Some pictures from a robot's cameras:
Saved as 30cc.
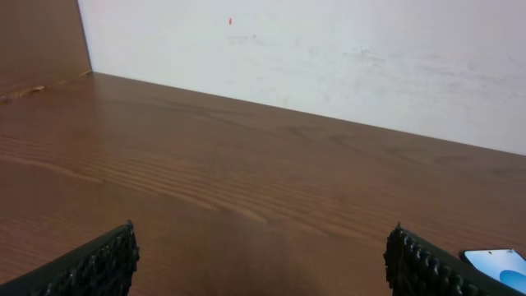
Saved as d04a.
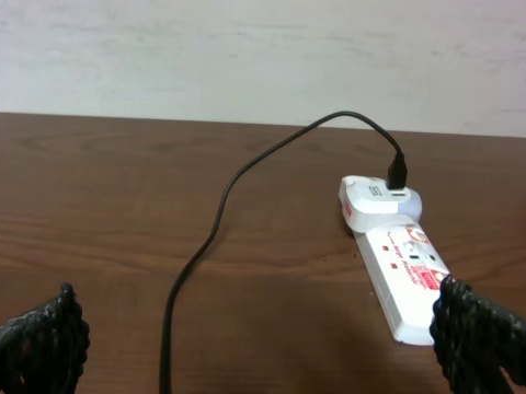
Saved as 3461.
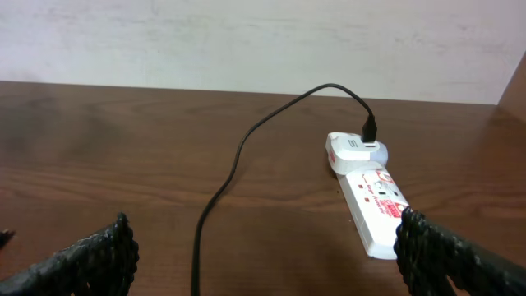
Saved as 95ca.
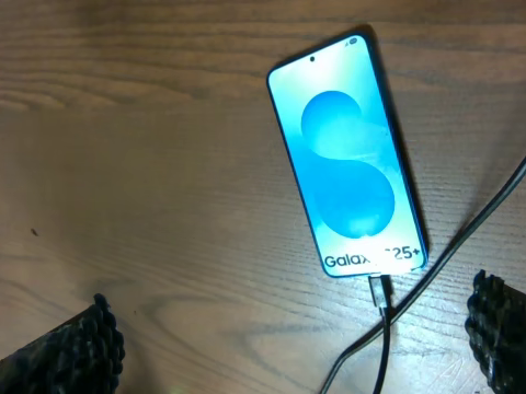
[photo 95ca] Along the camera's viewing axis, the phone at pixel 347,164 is 23.3 cm out.
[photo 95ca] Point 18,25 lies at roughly 36.5 cm from the camera.
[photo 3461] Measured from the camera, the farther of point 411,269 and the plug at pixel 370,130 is the plug at pixel 370,130.
